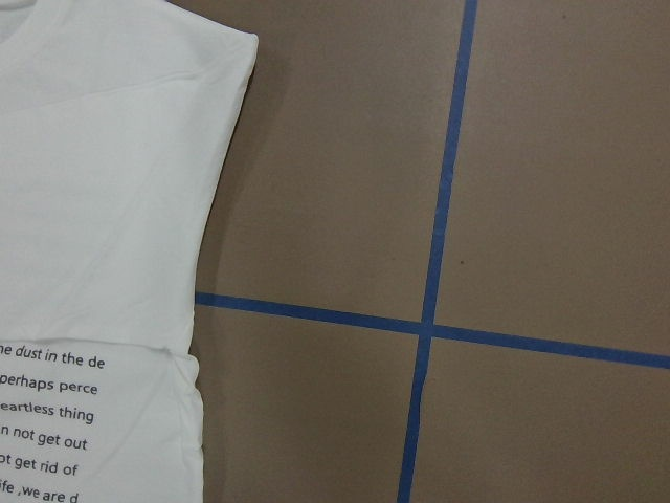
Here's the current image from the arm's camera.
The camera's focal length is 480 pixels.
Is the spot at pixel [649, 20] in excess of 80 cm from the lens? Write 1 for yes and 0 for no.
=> 0
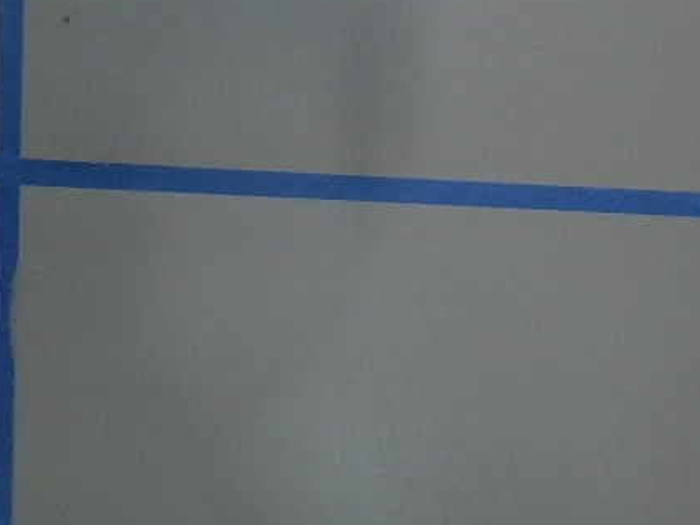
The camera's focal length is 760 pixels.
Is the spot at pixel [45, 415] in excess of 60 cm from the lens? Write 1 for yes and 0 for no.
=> 0
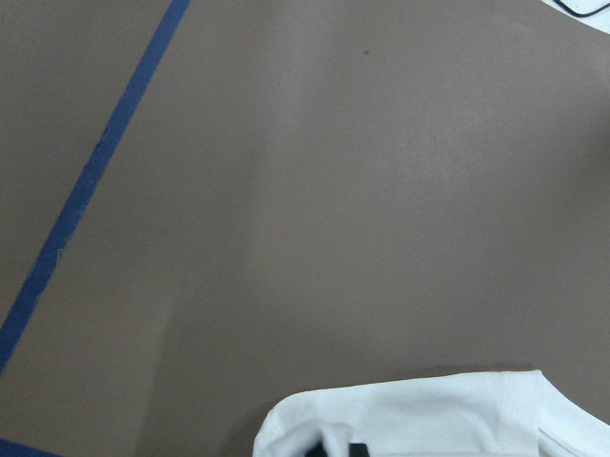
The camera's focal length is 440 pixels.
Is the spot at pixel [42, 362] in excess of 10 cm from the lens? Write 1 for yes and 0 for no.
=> 1
